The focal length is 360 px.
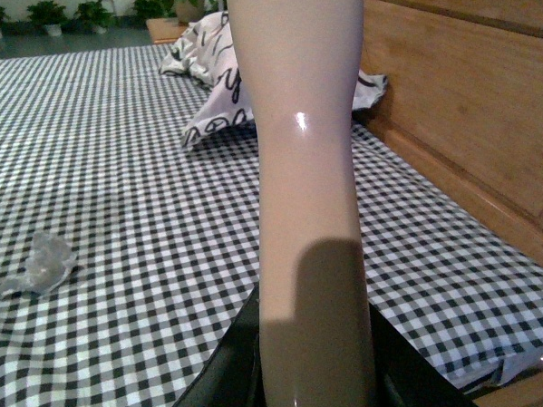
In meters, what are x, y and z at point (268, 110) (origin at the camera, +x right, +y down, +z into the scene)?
(-0.001, -0.024, 0.093)

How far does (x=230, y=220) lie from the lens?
54.9cm

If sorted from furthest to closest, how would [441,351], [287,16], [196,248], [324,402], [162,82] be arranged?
[162,82]
[196,248]
[441,351]
[287,16]
[324,402]

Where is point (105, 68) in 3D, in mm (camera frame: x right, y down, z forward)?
(-534, -435, 1168)

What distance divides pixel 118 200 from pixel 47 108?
48.9 centimetres

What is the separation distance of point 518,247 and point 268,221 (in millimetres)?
557

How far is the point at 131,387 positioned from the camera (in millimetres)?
344

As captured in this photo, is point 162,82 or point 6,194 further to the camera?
point 162,82

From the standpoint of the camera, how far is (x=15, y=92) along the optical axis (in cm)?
97.1

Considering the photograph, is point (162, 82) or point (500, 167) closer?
point (500, 167)

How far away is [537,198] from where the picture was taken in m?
0.48

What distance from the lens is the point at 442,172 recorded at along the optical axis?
0.63 metres

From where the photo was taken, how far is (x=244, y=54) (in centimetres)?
10.2

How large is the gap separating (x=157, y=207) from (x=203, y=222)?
87 millimetres

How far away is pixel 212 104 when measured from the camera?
0.65 meters

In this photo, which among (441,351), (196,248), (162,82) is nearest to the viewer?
(441,351)

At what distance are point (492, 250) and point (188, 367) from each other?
1.417 ft

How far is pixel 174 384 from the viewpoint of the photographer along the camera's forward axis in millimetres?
347

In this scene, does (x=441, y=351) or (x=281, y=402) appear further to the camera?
(x=441, y=351)

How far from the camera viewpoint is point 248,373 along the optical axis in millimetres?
65

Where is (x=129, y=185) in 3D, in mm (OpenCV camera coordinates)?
(-245, -31, 622)

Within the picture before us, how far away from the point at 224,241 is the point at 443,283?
0.966 ft

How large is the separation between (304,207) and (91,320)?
413 millimetres
